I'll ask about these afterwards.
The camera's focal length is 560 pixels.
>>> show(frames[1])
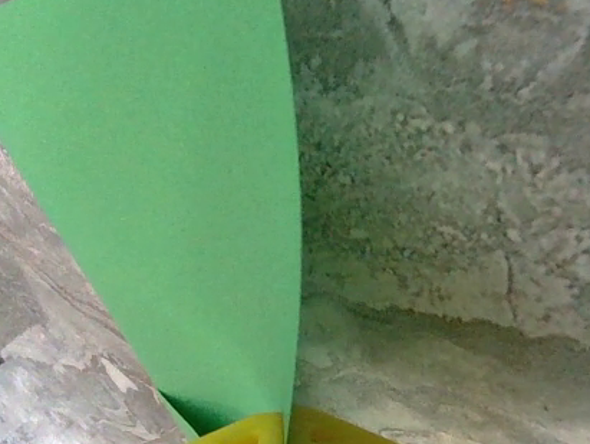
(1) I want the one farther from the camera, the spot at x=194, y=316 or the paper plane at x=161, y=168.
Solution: the spot at x=194, y=316
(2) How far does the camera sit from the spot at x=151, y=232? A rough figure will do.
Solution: 11 cm
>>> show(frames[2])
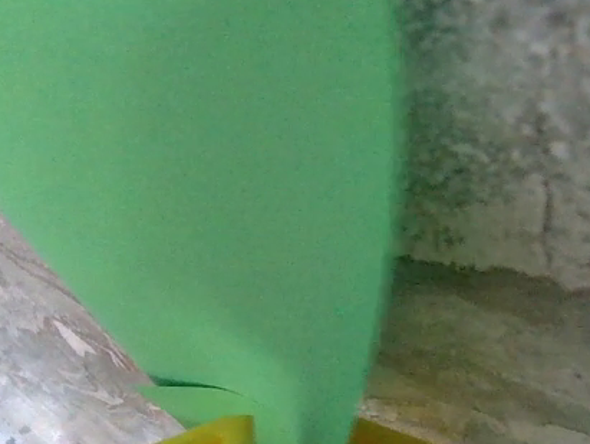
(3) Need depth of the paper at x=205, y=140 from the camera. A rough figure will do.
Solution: 7 cm
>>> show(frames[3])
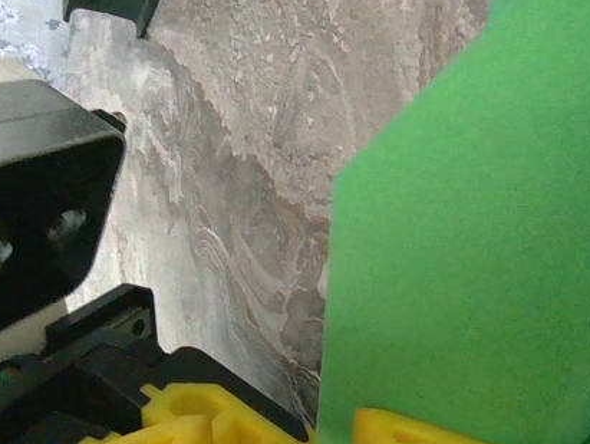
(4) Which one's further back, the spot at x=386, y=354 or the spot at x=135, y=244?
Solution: the spot at x=135, y=244
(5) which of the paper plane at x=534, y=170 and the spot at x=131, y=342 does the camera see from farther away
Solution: the spot at x=131, y=342
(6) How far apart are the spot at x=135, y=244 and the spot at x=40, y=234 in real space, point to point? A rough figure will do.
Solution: 20 cm
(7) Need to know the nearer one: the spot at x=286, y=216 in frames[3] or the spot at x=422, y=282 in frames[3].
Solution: the spot at x=422, y=282 in frames[3]
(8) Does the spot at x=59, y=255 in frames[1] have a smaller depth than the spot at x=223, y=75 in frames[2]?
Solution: no
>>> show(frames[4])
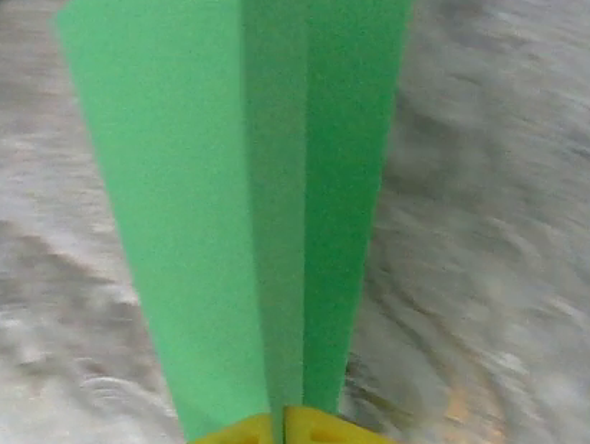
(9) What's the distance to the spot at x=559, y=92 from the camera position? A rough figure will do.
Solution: 14 cm
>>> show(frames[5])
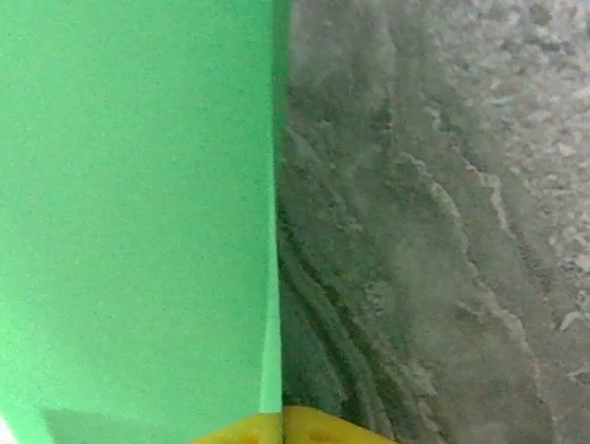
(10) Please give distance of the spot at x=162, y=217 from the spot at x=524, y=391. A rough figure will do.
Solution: 6 cm
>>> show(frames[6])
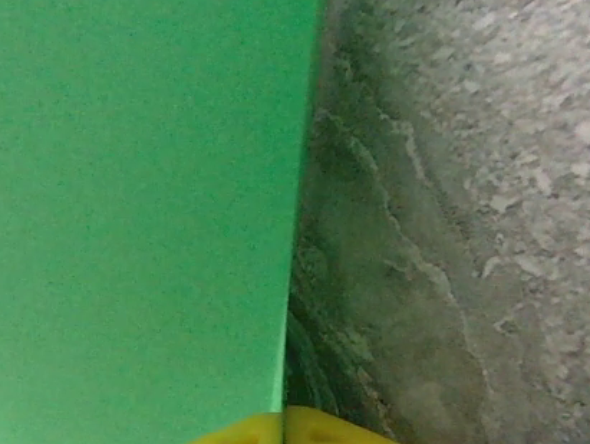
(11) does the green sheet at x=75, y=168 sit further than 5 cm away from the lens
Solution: yes
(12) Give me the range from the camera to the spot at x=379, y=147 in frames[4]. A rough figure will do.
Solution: 16 cm
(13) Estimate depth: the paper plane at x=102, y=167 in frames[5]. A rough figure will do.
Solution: 9 cm
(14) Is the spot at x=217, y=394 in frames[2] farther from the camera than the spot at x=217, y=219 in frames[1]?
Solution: yes
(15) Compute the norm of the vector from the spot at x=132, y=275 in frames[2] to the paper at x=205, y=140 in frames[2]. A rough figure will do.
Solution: 5 cm
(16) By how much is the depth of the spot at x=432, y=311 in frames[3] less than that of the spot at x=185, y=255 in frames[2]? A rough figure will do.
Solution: 2 cm
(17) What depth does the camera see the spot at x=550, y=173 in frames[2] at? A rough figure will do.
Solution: 5 cm
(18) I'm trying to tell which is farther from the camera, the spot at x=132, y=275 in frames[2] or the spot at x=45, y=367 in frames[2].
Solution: the spot at x=45, y=367 in frames[2]
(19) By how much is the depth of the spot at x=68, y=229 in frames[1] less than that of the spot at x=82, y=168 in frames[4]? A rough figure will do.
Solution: 7 cm
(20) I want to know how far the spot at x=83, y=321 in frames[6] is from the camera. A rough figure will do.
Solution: 10 cm
